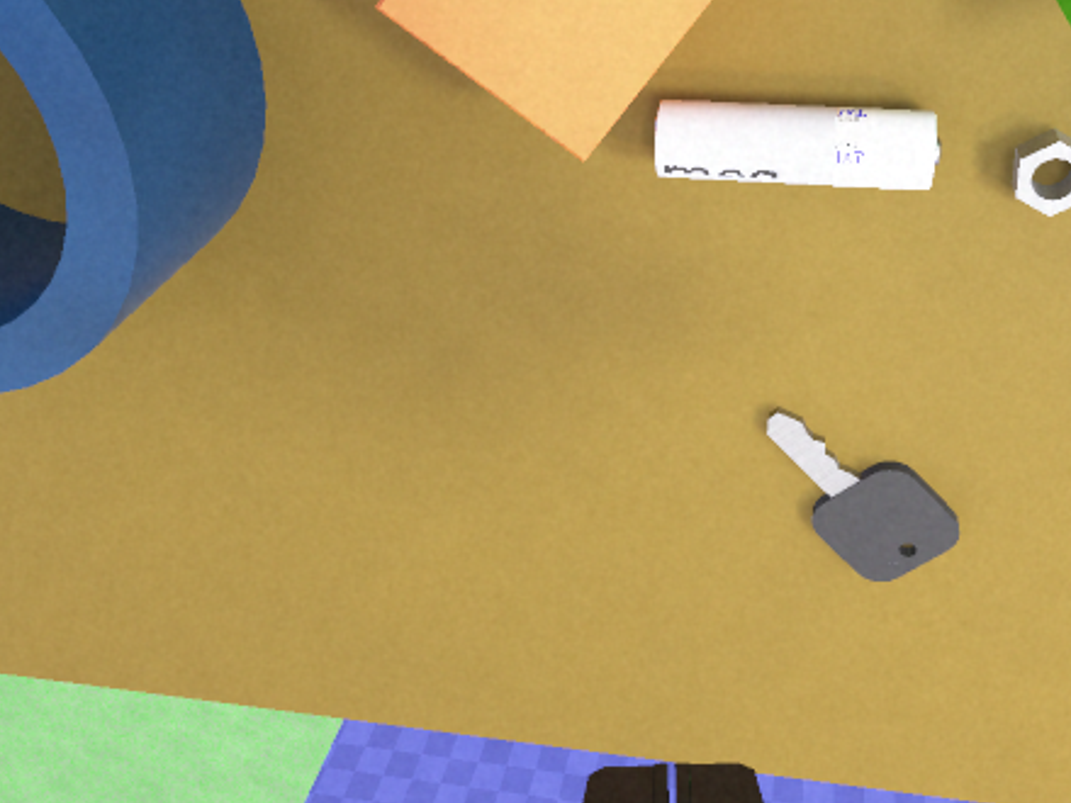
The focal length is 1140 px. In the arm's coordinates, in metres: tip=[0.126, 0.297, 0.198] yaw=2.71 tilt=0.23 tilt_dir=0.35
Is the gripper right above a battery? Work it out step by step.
Battery: at (797, 144)
Going straight down, the gripper lands at: (759, 237)
Offset right in the picture ≈ 0.007 m
Offset up in the picture ≈ 0.025 m
Picture right, in the arm's axes = (cos(yaw), sin(yaw)) = (cos(2.71), sin(2.71)) = (-0.908, 0.418)
Picture up, in the arm's axes = (-sin(yaw), cos(yaw)) = (-0.418, -0.908)
Move = offset right × picture right + offset up × picture up = 0.007 × (-0.908, 0.418) + 0.025 × (-0.418, -0.908) = (-0.017, -0.020) m
Target = tip + move = (0.126, 0.297) + (-0.017, -0.020) = (0.109, 0.277) m
Distance to move = √((-0.017)² + (-0.020)²) = 0.026 m
Lined up (within 0.02 m)? 0.026 ≥ 0.02, so no
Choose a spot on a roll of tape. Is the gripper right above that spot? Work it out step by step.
Roll of tape: at (86, 47)
Going straight down, the gripper lands at: (759, 237)
Offset right in the picture ≈ -0.102 m
Offset up in the picture ≈ 0.050 m
Picture right, in the arm's axes = (cos(yaw), sin(yaw)) = (cos(2.71), sin(2.71)) = (-0.908, 0.418)
Picture up, in the arm's axes = (-sin(yaw), cos(yaw)) = (-0.418, -0.908)
Move = offset right × picture right + offset up × picture up = -0.102 × (-0.908, 0.418) + 0.050 × (-0.418, -0.908) = (0.072, -0.088) m
Target = tip + move = (0.126, 0.297) + (0.072, -0.088) = (0.198, 0.209) m
Distance to move = √(0.072² + (-0.088)²) = 0.114 m
Lined up (within 0.02 m)? 0.114 ≥ 0.02, so no
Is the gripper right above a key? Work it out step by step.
Key: at (867, 507)
Going straight down, the gripper lands at: (759, 237)
Offset right in the picture ≈ 0.026 m
Offset up in the picture ≈ -0.064 m
Picture right, in the arm's axes = (cos(yaw), sin(yaw)) = (cos(2.71), sin(2.71)) = (-0.908, 0.418)
Picture up, in the arm's axes = (-sin(yaw), cos(yaw)) = (-0.418, -0.908)
Move = offset right × picture right + offset up × picture up = 0.026 × (-0.908, 0.418) + (-0.064) × (-0.418, -0.908) = (0.003, 0.069) m
Target = tip + move = (0.126, 0.297) + (0.003, 0.069) = (0.129, 0.366) m
Distance to move = √(0.003² + 0.069²) = 0.069 m
Lined up (within 0.02 m)? 0.069 ≥ 0.02, so no
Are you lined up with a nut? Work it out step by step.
Nut: at (1062, 191)
Going straight down, the gripper lands at: (759, 237)
Offset right in the picture ≈ 0.056 m
Offset up in the picture ≈ 0.015 m
Picture right, in the arm's axes = (cos(yaw), sin(yaw)) = (cos(2.71), sin(2.71)) = (-0.908, 0.418)
Picture up, in the arm's axes = (-sin(yaw), cos(yaw)) = (-0.418, -0.908)
Move = offset right × picture right + offset up × picture up = 0.056 × (-0.908, 0.418) + 0.015 × (-0.418, -0.908) = (-0.057, 0.010) m
Target = tip + move = (0.126, 0.297) + (-0.057, 0.010) = (0.069, 0.307) m
Distance to move = √((-0.057)² + 0.010²) = 0.058 m
Lined up (within 0.02 m)? 0.058 ≥ 0.02, so no
